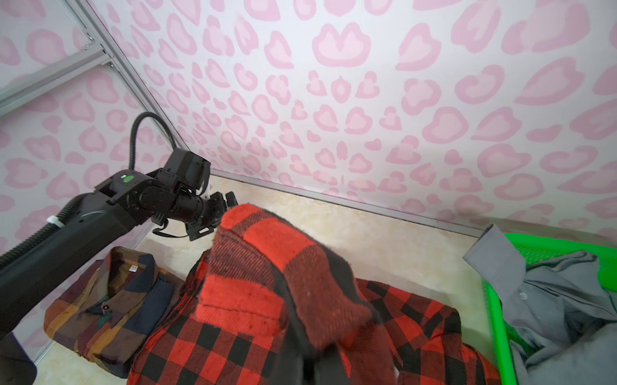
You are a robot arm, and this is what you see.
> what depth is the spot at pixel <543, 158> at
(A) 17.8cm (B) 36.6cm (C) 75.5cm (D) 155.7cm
B
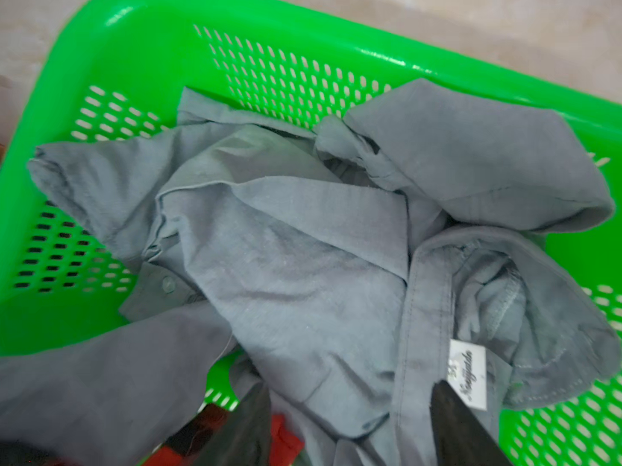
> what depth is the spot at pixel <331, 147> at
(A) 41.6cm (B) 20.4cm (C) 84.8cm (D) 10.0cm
B
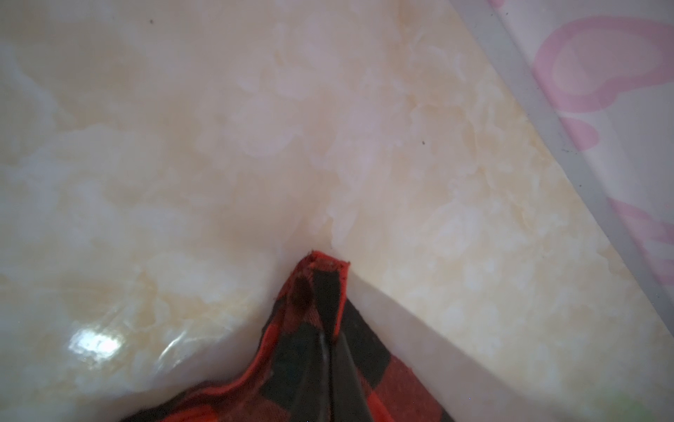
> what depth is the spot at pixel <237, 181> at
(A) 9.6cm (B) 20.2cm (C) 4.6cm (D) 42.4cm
A
